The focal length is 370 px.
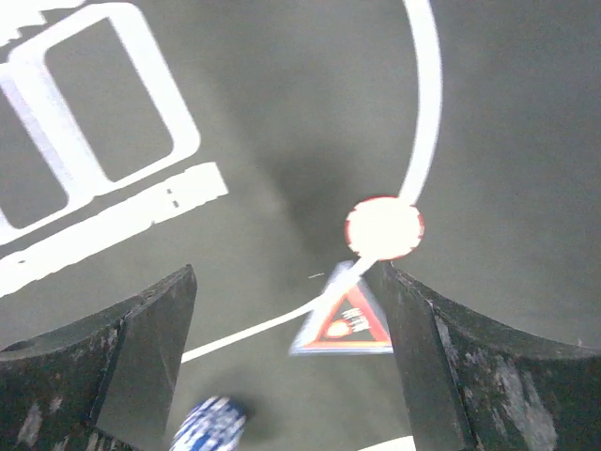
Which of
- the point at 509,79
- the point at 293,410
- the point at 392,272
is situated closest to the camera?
the point at 392,272

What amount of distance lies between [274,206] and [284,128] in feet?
0.16

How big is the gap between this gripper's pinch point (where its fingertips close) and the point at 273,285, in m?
0.10

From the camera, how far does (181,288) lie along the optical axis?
0.435 ft

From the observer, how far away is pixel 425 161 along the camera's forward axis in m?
0.22

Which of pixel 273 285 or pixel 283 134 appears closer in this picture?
pixel 283 134

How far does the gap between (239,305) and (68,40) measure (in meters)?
0.19

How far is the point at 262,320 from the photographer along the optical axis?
9.91 inches

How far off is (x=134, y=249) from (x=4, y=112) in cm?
11.3

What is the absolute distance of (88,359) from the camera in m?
0.08

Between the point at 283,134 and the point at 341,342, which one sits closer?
the point at 283,134

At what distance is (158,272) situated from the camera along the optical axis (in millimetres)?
246

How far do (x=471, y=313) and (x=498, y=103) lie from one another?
0.17 metres

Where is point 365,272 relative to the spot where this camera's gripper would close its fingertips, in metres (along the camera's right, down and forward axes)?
(0.047, 0.009, 0.091)

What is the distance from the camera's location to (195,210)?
0.768 feet

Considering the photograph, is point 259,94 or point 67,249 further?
point 67,249

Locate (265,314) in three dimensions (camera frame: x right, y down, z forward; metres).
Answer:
(-0.026, 0.059, 0.251)

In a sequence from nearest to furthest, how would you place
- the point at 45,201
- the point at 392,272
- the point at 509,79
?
1. the point at 392,272
2. the point at 509,79
3. the point at 45,201

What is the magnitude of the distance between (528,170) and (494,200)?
2.6cm

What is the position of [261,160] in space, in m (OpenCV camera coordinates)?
(-0.025, -0.041, 0.225)

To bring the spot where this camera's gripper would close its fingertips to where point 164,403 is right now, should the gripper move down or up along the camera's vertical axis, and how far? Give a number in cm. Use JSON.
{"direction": "down", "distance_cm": 3.6}

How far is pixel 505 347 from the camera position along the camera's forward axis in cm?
6.9

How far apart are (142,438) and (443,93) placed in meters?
0.22

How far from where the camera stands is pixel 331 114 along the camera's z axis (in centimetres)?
21.7

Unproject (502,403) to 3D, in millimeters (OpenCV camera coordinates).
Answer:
(34, 30, 62)

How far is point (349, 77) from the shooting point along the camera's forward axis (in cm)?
21.2

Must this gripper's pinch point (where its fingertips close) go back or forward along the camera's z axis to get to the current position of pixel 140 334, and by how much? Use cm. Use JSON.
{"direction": "back", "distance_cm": 5.0}
